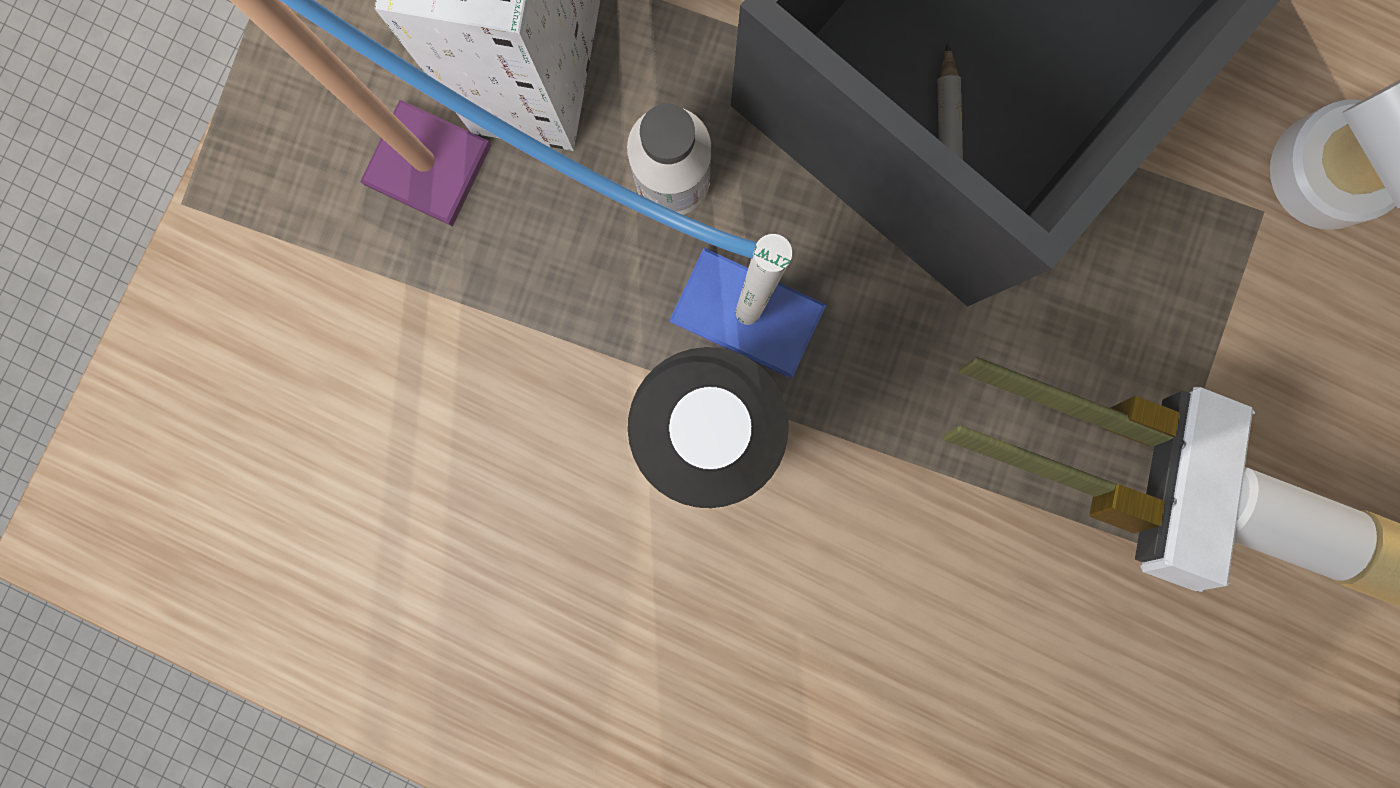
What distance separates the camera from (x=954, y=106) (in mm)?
693

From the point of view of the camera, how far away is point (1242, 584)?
2.302 ft

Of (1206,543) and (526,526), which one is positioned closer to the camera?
(1206,543)

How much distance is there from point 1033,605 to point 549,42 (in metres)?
0.45

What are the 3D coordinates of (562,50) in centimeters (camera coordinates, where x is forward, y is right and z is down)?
(60.9, -7.6, -19.0)

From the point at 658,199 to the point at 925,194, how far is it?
166 millimetres

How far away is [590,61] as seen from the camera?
0.71 meters

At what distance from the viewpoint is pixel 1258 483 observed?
60.0 centimetres

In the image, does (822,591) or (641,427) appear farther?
(822,591)

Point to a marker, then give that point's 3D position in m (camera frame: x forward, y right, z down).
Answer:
[950,105], at (0.693, 0.158, -0.182)

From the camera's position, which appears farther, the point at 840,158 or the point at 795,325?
the point at 795,325

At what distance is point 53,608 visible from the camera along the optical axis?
164.2 centimetres

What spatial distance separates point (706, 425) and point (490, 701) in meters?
0.37

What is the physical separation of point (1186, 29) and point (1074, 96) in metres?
0.07

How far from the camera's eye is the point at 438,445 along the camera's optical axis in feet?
2.31

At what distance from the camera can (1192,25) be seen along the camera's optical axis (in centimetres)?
65.8

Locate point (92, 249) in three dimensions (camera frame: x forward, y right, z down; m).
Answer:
(1.658, -0.915, -0.218)

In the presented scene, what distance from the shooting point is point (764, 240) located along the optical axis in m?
0.45
